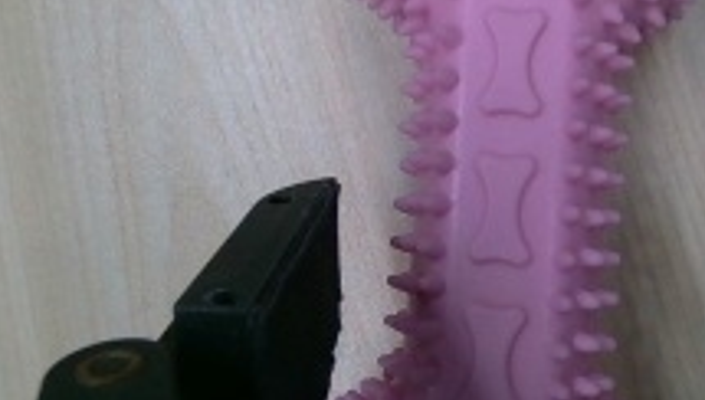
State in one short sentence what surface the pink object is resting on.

The pink spiked toy is on a light wood-grain surface.

which one is more distant pixel (60, 395) or the pink spiked bone-shaped chew toy at (509, 211)

pink spiked bone-shaped chew toy at (509, 211)

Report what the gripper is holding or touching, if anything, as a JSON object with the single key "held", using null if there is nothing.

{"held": null}

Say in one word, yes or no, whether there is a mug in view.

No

